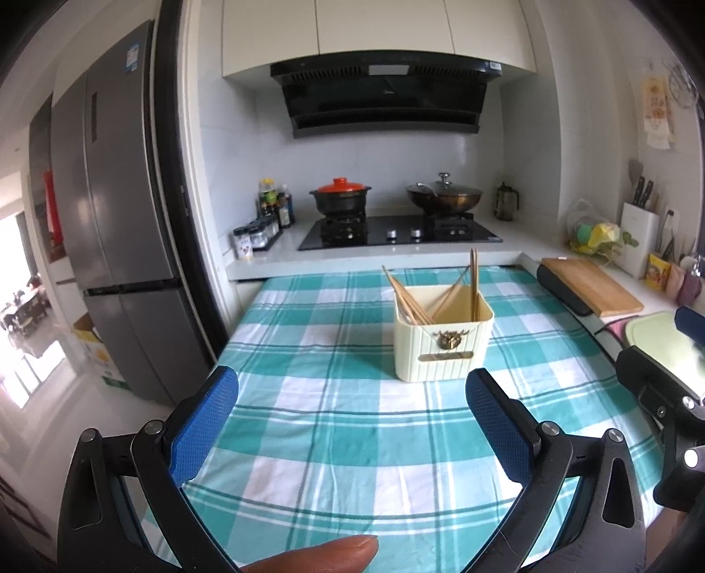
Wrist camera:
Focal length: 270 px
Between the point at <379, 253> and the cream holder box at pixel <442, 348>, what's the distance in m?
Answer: 0.500 m
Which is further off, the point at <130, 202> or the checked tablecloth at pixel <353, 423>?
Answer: the point at <130, 202>
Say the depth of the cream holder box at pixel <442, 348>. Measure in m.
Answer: 0.408 m
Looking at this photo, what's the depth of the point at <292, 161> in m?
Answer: 1.218 m
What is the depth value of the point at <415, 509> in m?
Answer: 0.251 m
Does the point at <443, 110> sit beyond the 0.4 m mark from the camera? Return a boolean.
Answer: true
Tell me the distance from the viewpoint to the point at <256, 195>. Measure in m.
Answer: 1.153 m
